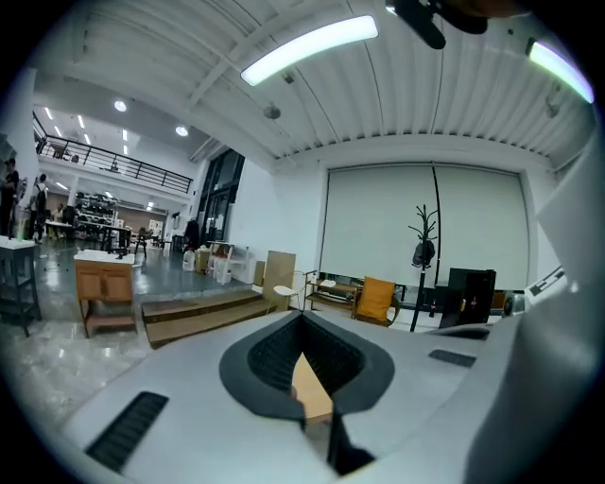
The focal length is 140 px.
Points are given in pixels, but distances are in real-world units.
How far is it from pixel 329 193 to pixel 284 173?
1.08 metres

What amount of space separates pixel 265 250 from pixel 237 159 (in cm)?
321.7

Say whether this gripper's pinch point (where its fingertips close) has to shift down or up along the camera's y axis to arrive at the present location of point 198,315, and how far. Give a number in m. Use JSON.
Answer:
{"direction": "down", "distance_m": 0.883}

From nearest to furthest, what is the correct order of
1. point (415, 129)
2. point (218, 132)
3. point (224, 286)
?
1. point (415, 129)
2. point (218, 132)
3. point (224, 286)

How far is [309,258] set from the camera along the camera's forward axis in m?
2.29

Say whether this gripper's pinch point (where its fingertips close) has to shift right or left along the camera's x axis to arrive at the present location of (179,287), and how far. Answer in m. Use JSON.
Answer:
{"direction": "left", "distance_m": 1.864}

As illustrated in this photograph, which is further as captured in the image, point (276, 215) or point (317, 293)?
point (276, 215)

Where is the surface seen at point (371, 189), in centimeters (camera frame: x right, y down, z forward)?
(115.0, -85.8, 210.2)

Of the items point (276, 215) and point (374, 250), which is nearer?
point (374, 250)

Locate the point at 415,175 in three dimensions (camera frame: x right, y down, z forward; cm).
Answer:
(179.1, -105.1, 176.2)

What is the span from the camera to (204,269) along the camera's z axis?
287.9 centimetres

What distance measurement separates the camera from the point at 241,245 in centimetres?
300.7

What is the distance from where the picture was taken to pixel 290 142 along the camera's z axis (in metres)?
2.27

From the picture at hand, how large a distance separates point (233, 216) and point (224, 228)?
61.2cm

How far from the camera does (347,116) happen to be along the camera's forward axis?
5.108 feet

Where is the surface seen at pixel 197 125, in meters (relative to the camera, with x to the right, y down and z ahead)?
(-1.517, -1.709, 1.442)

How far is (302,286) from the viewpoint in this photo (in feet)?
7.47

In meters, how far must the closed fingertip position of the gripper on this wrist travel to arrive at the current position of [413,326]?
1.99

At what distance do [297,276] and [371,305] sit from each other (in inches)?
48.81

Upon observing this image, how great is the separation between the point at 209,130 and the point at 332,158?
6.692 ft

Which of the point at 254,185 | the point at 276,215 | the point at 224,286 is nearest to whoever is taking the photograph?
the point at 224,286

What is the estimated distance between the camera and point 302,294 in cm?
226.3

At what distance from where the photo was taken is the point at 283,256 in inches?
99.87

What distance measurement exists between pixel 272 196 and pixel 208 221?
2.94 meters

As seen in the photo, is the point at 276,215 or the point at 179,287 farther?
the point at 276,215

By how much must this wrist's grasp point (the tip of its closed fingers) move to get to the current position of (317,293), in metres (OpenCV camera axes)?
(0.239, 0.747, 2.022)

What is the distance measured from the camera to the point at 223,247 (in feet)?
9.76
